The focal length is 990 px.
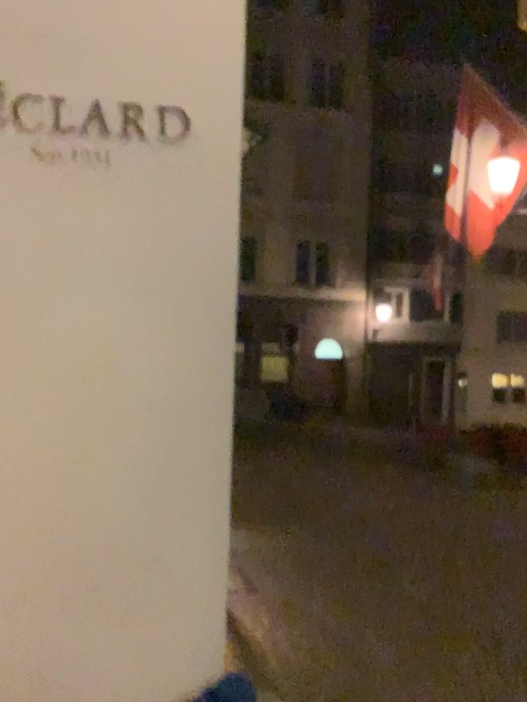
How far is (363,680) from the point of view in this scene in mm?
4476

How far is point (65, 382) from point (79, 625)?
746mm

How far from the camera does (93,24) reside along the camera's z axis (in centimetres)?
298

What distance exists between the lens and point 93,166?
2990 mm

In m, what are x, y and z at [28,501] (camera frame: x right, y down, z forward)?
(-0.71, 0.45, 3.00)

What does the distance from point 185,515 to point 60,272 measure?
826mm

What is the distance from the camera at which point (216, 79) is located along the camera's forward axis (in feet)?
9.91

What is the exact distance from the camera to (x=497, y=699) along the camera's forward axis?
4.32m

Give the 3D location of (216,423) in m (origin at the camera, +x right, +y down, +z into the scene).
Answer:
(-0.14, 0.22, 3.05)

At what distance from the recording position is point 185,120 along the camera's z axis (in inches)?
118

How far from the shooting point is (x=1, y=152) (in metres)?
2.95

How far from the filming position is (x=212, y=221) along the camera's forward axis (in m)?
3.01

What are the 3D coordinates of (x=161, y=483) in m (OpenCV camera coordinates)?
(-0.31, 0.41, 3.03)

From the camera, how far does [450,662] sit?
185 inches
